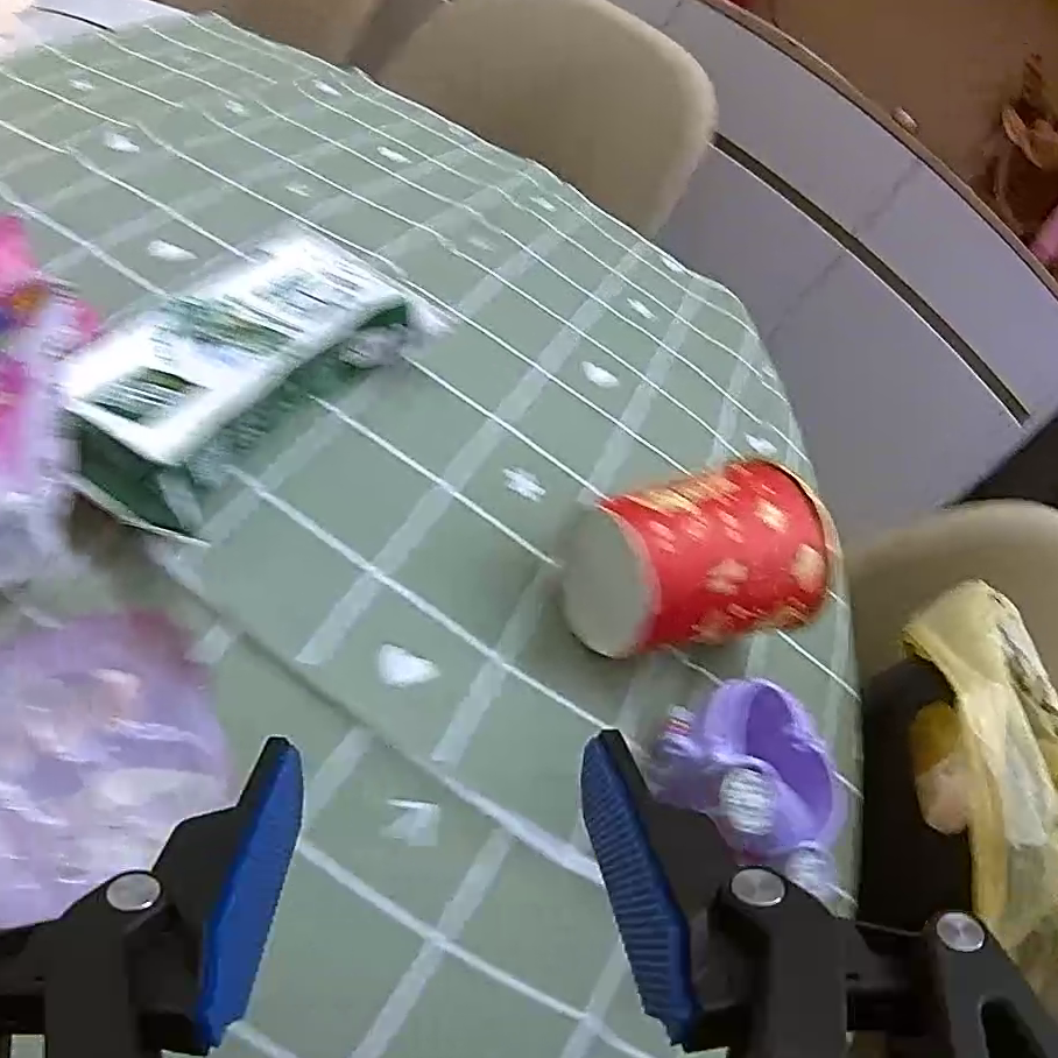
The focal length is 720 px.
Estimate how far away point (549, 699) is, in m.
0.230
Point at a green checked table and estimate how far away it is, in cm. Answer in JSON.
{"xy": [446, 1006], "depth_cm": 16.7}
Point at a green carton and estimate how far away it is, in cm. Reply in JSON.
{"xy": [237, 371], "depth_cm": 21.0}
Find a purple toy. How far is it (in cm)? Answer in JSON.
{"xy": [755, 778], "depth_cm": 17.9}
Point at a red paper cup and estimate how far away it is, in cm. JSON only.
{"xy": [714, 569], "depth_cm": 21.6}
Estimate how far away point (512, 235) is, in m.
0.390
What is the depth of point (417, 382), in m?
0.288
